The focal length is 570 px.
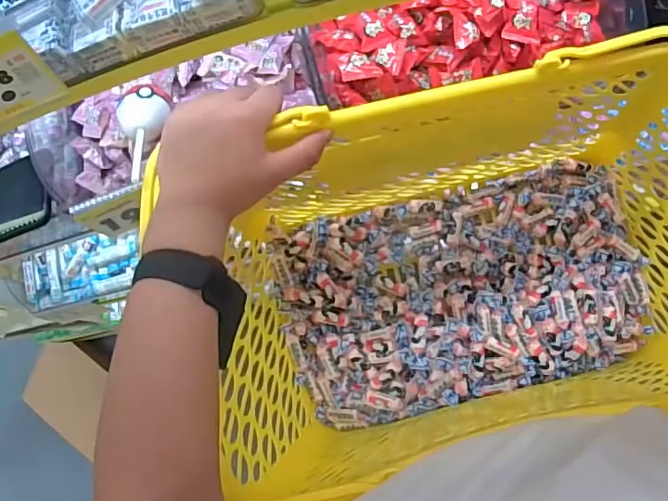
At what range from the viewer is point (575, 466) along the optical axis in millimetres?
247

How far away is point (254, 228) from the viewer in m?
0.577

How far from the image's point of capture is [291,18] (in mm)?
315

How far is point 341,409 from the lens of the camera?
0.598 meters

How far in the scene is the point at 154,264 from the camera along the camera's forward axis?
0.389 metres

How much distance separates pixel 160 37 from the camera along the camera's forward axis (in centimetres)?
30.6

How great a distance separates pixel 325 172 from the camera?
19.98 inches
